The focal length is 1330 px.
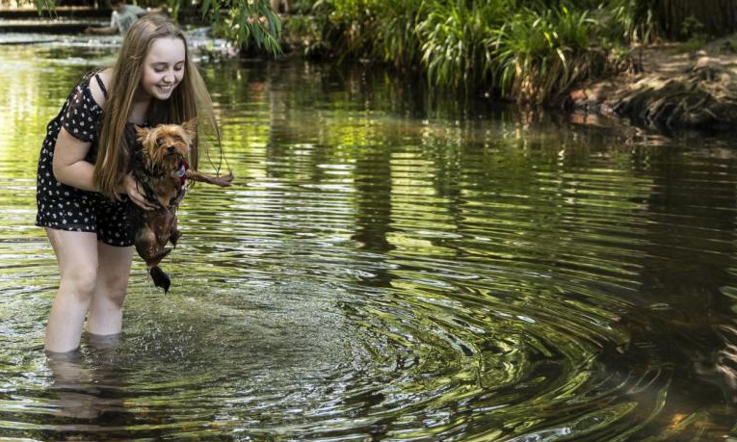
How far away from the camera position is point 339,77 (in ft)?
65.3

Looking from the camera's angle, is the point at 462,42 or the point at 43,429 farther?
the point at 462,42

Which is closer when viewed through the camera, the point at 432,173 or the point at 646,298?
the point at 646,298

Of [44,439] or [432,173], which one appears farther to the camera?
[432,173]

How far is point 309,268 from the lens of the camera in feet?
25.1

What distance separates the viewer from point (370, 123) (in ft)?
47.8

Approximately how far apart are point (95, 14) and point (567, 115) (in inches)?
613

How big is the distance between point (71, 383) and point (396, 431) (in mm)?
1418

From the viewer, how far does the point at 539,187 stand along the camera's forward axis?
34.8 feet

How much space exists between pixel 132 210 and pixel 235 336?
3.09 feet

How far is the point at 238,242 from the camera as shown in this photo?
8.37 m

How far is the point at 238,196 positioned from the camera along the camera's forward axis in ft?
32.7

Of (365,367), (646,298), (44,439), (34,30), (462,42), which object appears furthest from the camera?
(34,30)

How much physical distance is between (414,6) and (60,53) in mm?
6764

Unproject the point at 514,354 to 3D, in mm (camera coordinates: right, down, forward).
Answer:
(660, 604, 6026)

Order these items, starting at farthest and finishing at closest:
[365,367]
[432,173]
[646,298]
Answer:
[432,173]
[646,298]
[365,367]

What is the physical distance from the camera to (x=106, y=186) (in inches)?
207

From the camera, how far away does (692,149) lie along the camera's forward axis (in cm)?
1297

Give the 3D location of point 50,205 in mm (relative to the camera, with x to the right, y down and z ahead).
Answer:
(-1326, -64, 5549)

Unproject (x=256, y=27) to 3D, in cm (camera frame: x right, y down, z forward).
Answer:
(-55, -95, 651)

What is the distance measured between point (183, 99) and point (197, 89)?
0.24 feet

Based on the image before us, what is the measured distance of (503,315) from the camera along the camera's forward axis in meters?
6.67

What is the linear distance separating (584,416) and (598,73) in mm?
11993
